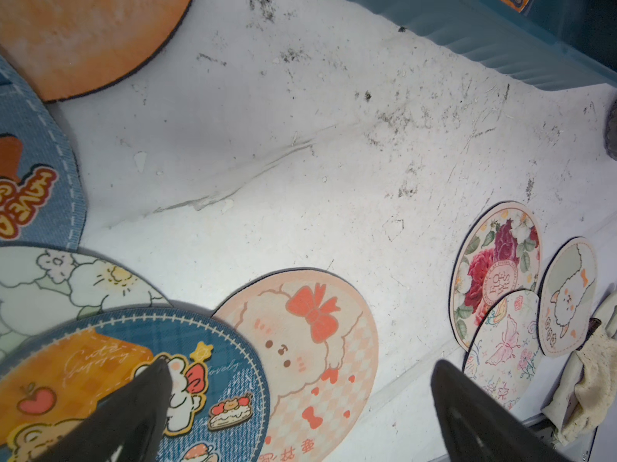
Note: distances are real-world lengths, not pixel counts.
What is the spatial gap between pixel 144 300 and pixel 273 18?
191 mm

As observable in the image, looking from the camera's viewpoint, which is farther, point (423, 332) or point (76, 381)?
point (423, 332)

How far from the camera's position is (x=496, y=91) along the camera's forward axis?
0.886 feet

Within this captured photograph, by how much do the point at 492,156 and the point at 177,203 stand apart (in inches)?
12.31

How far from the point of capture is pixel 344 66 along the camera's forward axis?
19.5 cm

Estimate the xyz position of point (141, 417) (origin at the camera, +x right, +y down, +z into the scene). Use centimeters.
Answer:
(-4.8, 5.0, 7.5)

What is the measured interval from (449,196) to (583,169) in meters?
0.271

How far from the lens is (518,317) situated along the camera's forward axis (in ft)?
1.134

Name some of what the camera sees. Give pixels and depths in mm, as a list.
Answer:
- floral coaster (41, 288): 140 mm
- pink bow coaster (301, 351): 219 mm
- bear coaster (80, 360): 152 mm
- alpaca coaster (567, 297): 402 mm

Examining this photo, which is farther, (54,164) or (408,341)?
(408,341)

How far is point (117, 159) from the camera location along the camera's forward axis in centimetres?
14.7

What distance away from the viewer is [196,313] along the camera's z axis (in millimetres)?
178

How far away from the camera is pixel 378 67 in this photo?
0.682 feet

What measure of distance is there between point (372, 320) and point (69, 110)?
0.841 ft

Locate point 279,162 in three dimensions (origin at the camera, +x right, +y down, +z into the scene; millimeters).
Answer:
(-21, -46, 186)

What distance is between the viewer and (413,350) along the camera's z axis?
0.904 feet

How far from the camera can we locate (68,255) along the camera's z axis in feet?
0.468

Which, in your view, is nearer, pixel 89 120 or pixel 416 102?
pixel 89 120
